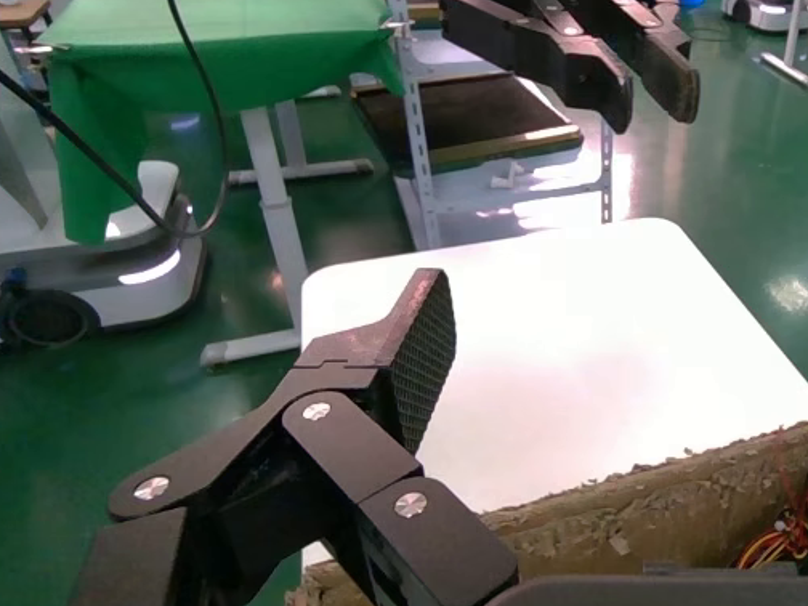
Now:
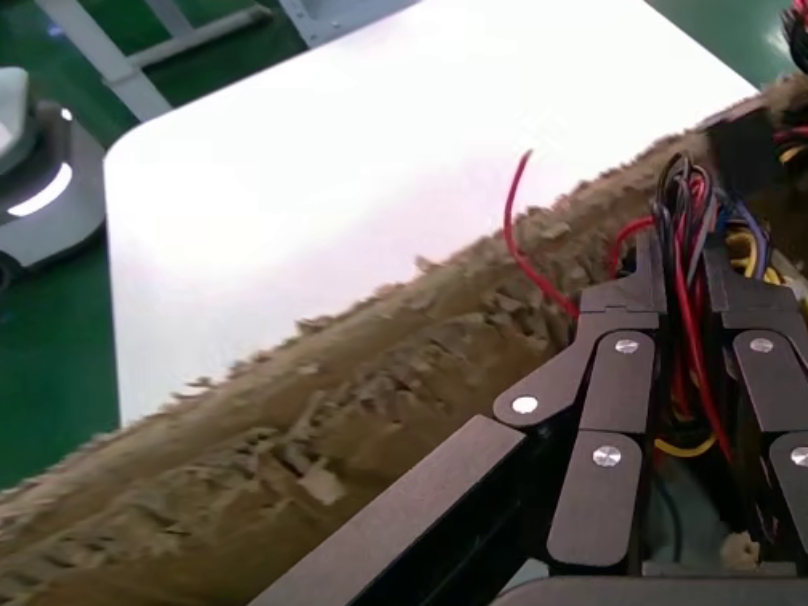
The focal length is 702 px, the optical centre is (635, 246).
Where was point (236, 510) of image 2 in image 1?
[578, 546]
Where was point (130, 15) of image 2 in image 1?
hidden
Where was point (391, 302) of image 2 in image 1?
[678, 466]
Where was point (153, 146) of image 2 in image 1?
[342, 286]
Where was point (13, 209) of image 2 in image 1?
[123, 277]
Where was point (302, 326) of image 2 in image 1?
[637, 466]
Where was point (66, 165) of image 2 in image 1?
[178, 252]
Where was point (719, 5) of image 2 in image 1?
[750, 266]
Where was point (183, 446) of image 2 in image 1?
[581, 507]
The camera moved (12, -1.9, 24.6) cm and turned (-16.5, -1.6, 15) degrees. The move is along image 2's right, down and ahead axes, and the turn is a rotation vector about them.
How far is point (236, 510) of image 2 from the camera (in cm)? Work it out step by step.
Same point in image 1: (578, 546)
Lens distortion: small
Without the rotation = (578, 546) rotated by (16.5, 1.6, -15) degrees = (649, 331)
Shift in x = 649 − 236 = 413 px
Pixels from centre = 649 − 635 = 14 px
Depth = (focal length × move right − pixels from centre × move ahead) ÷ shift = (702 × 12 − 14 × 24.6) ÷ 413 = (8424 − 344.4) ÷ 413 = 8079.6 ÷ 413 = 19.6 cm
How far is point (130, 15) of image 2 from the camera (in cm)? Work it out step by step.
Same point in image 1: hidden, so can't triangulate
Depth by eye ≈ 234.7 cm
